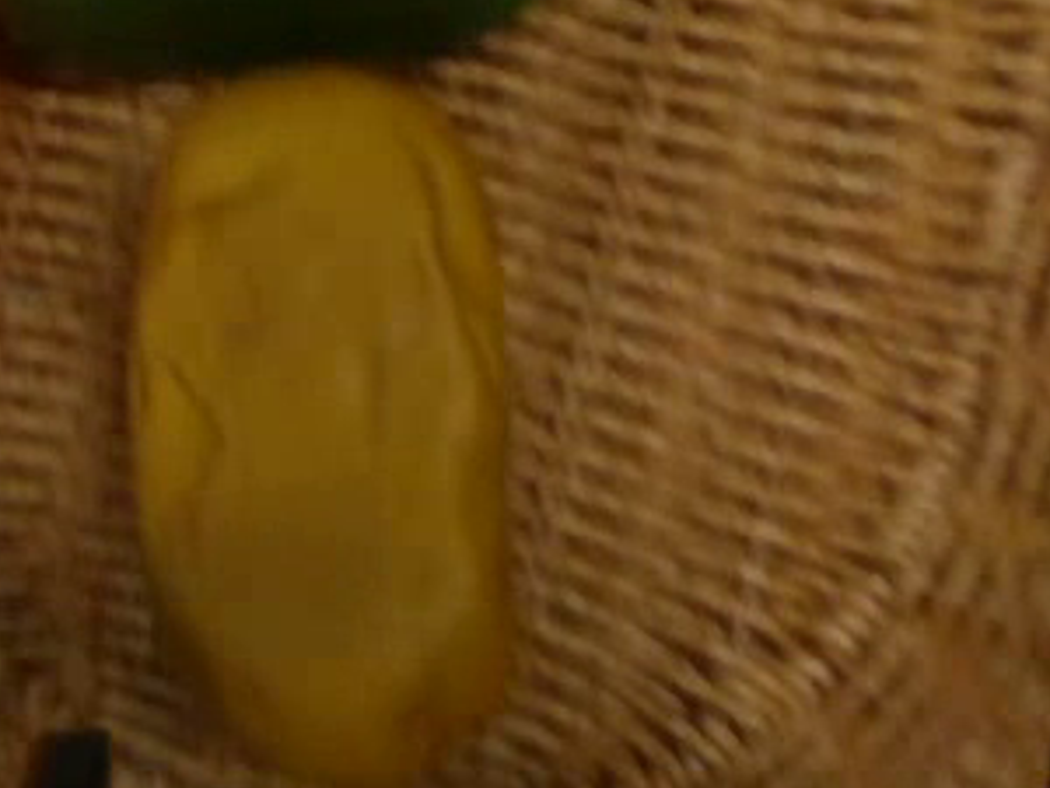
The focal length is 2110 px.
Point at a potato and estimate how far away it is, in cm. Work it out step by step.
Location: (327, 425)
Edges: (316, 75), (316, 786)
Apparent size = 786 - 75 = 711 px
Actual size ≈ 9.1 cm
Distance = focal length · actual size / apparent size = 2110 · 9.1 / 711 = 27.0 cm
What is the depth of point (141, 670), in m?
0.32
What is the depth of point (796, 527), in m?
0.29
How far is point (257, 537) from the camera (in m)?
0.26
